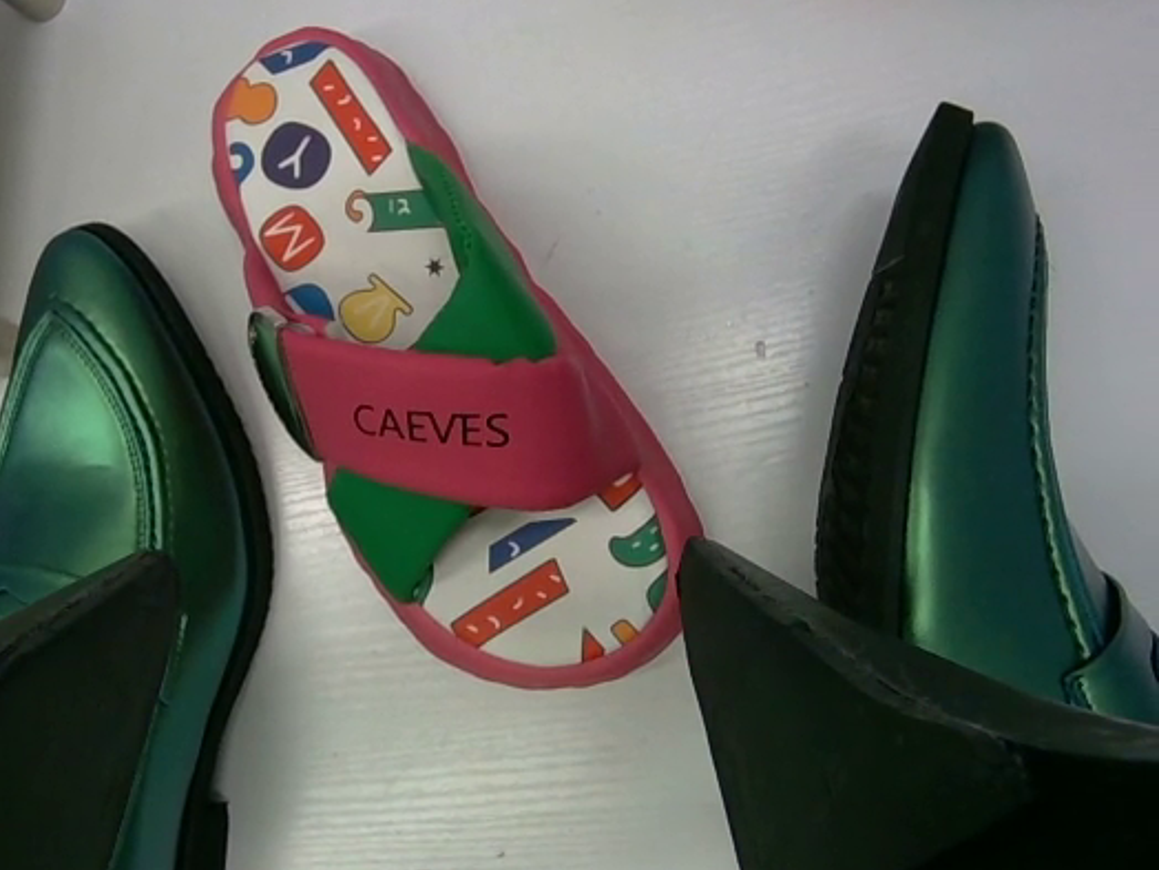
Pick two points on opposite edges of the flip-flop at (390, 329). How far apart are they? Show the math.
True span ≈ 24.6 cm
Endpoints: (225, 90), (626, 671)
Apparent span = √((626 − 225)² + (671 − 90)²) = 706 px
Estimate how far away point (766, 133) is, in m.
0.305
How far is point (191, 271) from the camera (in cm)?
36.0
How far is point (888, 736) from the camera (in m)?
0.078
